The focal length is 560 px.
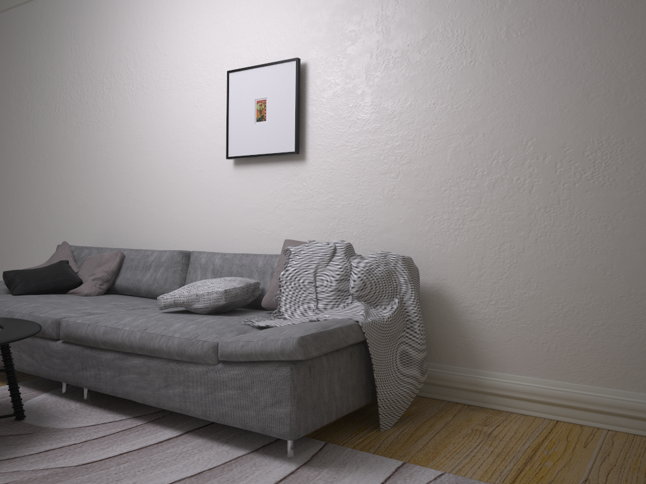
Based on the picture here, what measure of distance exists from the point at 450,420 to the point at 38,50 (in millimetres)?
4685

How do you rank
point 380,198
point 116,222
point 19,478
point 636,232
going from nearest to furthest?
point 19,478 < point 636,232 < point 380,198 < point 116,222

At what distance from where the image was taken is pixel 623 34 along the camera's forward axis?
8.13ft

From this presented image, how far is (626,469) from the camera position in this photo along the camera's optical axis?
82.0 inches

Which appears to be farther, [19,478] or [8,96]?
[8,96]

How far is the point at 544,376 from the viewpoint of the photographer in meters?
2.67

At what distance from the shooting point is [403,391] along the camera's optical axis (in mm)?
2533

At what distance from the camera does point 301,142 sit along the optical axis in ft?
11.2

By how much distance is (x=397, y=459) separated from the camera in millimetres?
2161

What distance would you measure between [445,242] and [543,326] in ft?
2.10

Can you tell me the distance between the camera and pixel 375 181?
10.3 ft

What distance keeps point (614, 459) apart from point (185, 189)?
307cm

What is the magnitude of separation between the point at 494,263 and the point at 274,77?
5.76 feet

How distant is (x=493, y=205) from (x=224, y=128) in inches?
75.5

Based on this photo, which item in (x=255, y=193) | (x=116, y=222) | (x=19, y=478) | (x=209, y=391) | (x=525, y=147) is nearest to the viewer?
(x=19, y=478)

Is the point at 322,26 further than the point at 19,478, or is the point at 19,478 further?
the point at 322,26

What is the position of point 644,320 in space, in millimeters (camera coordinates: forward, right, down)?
(2442, 1307, 341)

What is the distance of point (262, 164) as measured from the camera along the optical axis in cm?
358

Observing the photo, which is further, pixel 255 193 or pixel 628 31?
pixel 255 193

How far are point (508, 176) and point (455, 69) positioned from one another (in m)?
0.64

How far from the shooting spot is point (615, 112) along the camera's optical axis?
8.19 ft

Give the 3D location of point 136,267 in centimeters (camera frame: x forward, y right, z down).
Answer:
(368, -137, 16)

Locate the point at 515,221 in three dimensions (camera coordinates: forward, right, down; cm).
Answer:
(273, 83, -10)
